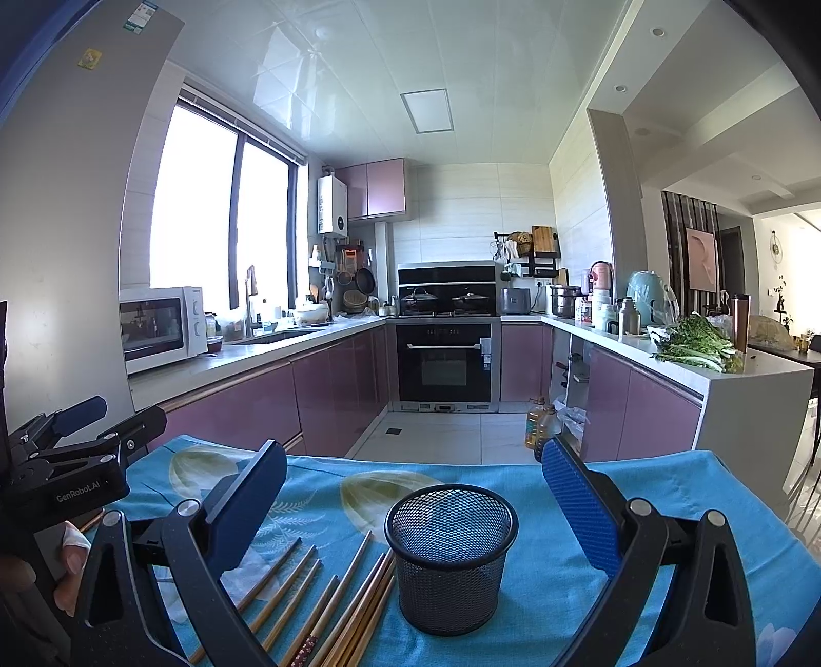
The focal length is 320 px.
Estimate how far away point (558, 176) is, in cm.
226.7
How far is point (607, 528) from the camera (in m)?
0.063
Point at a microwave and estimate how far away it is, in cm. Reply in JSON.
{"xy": [160, 322], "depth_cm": 72.4}
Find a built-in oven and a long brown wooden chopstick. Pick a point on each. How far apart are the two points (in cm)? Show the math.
Built-in oven: at (446, 362), depth: about 246.3 cm
Long brown wooden chopstick: at (260, 584), depth: about 19.9 cm
Gap in the image plane: about 42.5 cm
Depth gap = 246.3 - 19.9 = 226.4 cm
Distance = sqrt(gap in the image plane^2 + depth gap^2) = sqrt(42.5^2 + 226.4^2) = 230.4 cm
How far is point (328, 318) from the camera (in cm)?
232.9
